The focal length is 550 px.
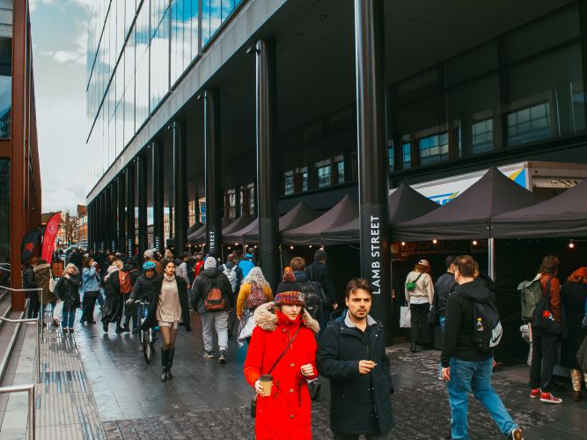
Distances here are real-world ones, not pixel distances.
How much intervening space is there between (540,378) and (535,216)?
7.59ft

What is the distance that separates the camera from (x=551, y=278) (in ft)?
23.5

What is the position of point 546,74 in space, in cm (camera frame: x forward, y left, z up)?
(1424, -670, 385)

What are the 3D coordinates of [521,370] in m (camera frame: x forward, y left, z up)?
(8.66, -3.66, -2.42)

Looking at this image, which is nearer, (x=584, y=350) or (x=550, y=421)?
(x=584, y=350)

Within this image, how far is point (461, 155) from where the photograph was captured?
16.9 meters

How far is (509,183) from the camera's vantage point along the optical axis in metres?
9.86

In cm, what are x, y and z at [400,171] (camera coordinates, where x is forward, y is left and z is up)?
(1946, -383, 174)

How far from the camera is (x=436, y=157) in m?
17.9

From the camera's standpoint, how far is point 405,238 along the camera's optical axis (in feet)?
34.7

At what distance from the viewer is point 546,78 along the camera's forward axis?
46.9ft

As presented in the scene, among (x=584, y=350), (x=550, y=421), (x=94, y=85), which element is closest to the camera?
(x=584, y=350)

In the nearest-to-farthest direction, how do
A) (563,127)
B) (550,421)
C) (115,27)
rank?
(550,421), (563,127), (115,27)

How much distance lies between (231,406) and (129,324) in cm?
838

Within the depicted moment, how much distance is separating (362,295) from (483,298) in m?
1.75

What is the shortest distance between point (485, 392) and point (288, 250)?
40.0 feet

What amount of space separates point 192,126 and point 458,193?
18.5m

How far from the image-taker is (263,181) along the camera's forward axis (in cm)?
1637

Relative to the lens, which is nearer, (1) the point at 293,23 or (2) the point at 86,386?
(2) the point at 86,386

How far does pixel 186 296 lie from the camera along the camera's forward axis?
9.27 m

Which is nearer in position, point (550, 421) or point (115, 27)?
point (550, 421)

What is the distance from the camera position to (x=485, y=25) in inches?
600

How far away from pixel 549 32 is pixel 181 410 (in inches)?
521
